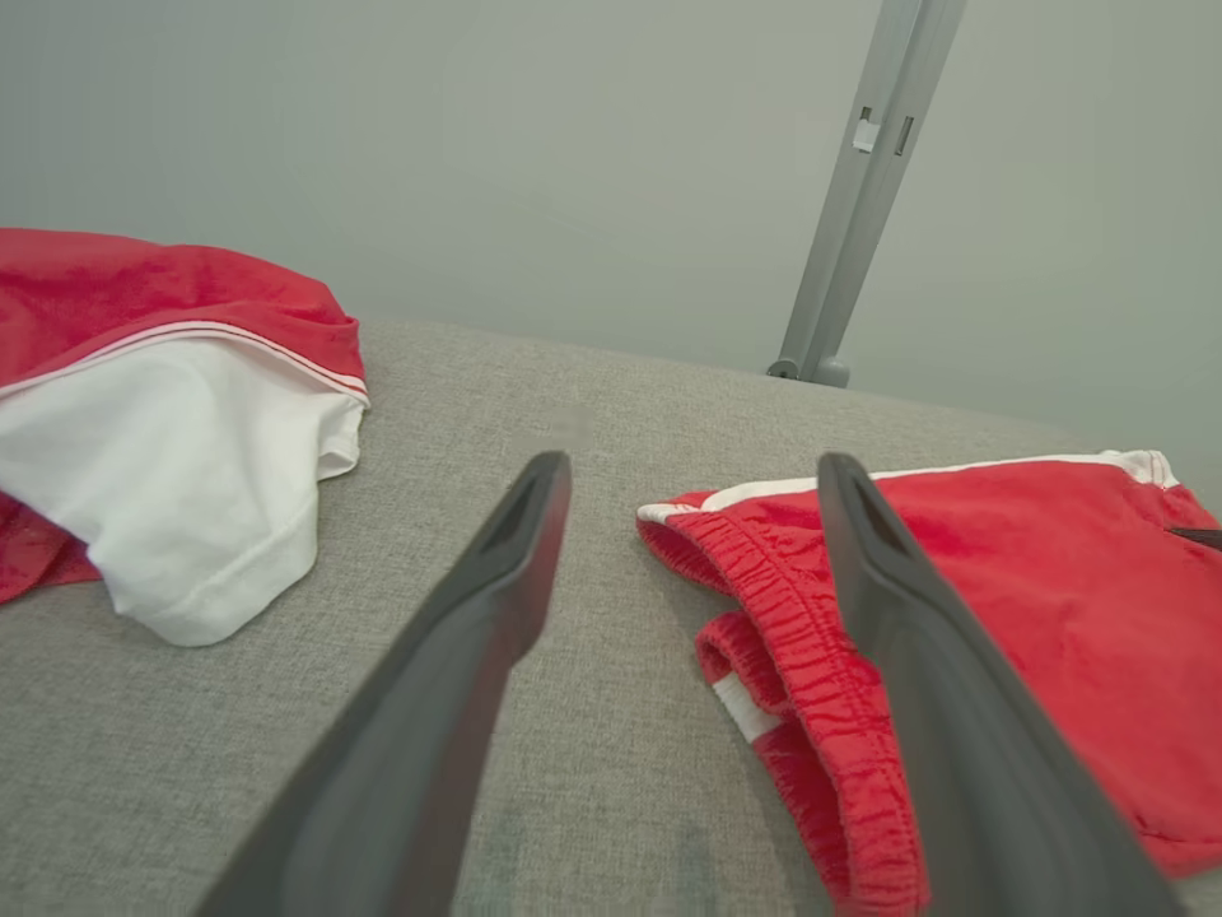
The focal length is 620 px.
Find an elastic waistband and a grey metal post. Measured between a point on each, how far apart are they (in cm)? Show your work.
Elastic waistband: pixel (775, 599), depth: about 17.6 cm
Grey metal post: pixel (867, 191), depth: about 61.2 cm
Difference in the image plane: about 33.3 cm
Depth difference = 61.2 - 17.6 = 43.6 cm
Straight-line distance = sqrt(difference in the image plane^2 + depth difference^2) = sqrt(33.3^2 + 43.6^2) = 54.9 cm
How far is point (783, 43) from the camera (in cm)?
53.3
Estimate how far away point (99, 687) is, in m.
0.17
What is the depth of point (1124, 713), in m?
0.19
